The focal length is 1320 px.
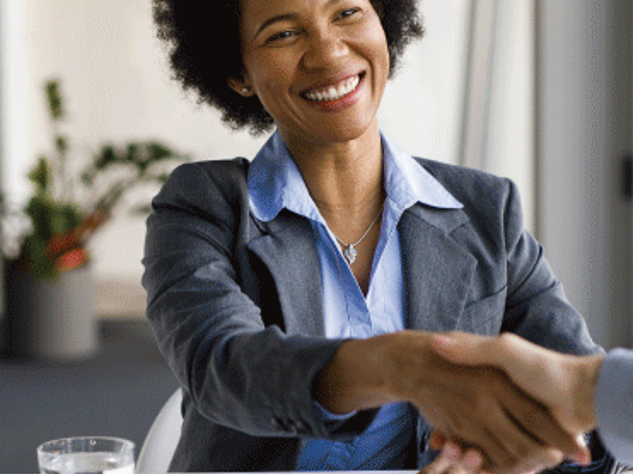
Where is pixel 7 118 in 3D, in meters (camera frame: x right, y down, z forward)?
(-1.40, -0.54, 5.97)

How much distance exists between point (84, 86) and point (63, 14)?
34cm

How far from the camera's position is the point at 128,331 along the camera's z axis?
234 inches

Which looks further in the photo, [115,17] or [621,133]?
[115,17]

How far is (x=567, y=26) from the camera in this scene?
14.0 feet

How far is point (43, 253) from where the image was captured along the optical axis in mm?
5348

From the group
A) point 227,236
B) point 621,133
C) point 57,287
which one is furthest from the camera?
point 57,287

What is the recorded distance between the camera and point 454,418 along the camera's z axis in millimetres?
1349

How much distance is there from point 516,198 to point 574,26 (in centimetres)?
248

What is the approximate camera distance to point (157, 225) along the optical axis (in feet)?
5.93

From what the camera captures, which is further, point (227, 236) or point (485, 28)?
point (485, 28)

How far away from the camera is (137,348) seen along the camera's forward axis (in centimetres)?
563

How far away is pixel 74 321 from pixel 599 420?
444 cm

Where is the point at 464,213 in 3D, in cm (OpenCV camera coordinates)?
(21, -3, 190)

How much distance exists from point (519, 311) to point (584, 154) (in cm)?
256

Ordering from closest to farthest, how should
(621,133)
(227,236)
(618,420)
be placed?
(618,420), (227,236), (621,133)

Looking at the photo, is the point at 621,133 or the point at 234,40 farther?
the point at 621,133

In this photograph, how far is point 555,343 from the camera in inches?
69.6

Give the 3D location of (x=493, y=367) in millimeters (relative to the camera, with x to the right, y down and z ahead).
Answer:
(179, 131, 1328)

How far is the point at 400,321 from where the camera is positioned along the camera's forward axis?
184 cm

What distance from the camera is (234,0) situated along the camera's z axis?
76.6 inches

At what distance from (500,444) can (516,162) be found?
128 inches

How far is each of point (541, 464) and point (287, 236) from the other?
0.61 m
